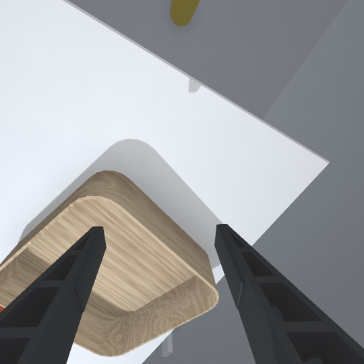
**Question:** Find the depth of the bin at [128, 269]. (Unit: centimetres) Format: JSON
**Answer:** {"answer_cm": 27}

**Question:** What depth would a depth sensor at the camera report for point [79, 130], in centimetres? Format: JSON
**Answer:** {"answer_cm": 19}

**Question:** Tell me the distance from the viewpoint to point [40, 23]. (Unit: centimetres) Format: JSON
**Answer:** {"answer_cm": 15}

